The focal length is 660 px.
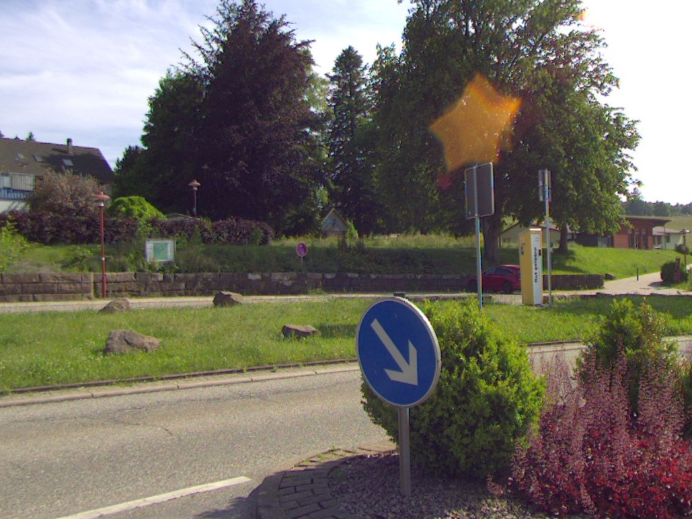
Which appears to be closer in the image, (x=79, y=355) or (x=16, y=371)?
(x=16, y=371)

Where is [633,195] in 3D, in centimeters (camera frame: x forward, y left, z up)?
(4890, -2152, 463)

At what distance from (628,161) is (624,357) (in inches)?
1886

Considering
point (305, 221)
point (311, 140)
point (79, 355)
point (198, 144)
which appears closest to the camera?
point (79, 355)

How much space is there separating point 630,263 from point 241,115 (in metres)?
36.2

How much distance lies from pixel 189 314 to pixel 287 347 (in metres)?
3.32

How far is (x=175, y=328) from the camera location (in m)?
11.6

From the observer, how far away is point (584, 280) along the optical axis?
4075cm

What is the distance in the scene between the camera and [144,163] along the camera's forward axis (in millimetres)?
65202

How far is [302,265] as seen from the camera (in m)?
33.3

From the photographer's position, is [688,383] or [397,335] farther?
[688,383]

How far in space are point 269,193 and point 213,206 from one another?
5.19m

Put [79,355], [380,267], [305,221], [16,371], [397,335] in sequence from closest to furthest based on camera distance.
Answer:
1. [397,335]
2. [16,371]
3. [79,355]
4. [380,267]
5. [305,221]

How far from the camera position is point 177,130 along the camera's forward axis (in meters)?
66.2

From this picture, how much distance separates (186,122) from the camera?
218 ft

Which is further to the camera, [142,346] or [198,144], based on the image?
[198,144]

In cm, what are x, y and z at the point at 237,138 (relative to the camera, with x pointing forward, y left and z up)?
(5964, 975, 1045)

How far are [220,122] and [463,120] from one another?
112ft

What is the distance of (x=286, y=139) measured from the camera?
6544 cm

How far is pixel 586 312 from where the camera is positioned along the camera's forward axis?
1505cm

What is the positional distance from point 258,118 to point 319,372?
54530 mm

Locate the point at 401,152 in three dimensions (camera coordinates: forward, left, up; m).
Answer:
(40.72, -3.42, 6.31)

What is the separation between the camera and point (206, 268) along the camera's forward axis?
90.5 feet
